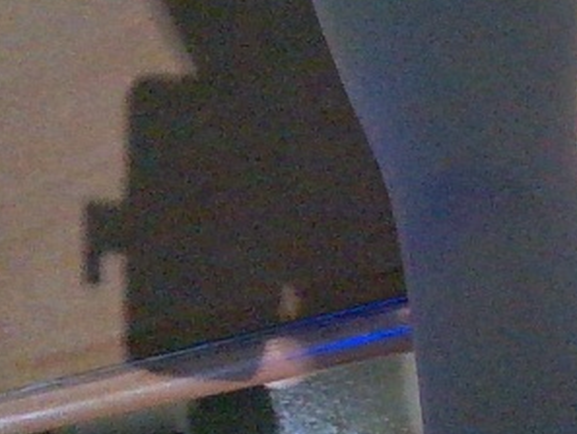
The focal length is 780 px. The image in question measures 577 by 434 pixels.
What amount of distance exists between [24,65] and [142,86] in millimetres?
37

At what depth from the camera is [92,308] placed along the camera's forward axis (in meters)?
0.183

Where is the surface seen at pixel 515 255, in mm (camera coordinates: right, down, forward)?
(25, 4, 81)

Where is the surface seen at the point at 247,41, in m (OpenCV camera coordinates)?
(-0.008, -0.036, 0.168)

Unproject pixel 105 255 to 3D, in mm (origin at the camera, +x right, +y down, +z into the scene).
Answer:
(-40, 9, 181)

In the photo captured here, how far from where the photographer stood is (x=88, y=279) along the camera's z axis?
0.184m

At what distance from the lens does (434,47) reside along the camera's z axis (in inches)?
3.62

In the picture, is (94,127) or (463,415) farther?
(94,127)

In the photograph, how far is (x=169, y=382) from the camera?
170 mm

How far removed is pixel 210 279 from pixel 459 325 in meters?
0.092

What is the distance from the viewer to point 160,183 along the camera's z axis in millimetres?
175

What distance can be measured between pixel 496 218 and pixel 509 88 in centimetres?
1.6

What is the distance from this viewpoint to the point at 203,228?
16.9cm

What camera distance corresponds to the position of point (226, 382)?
16.4 cm

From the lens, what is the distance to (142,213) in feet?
0.581

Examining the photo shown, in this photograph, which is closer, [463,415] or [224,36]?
[463,415]

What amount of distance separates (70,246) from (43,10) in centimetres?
5.6

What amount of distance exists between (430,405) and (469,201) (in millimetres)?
23

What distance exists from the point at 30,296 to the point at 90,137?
0.041 meters

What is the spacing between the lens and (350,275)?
151 millimetres
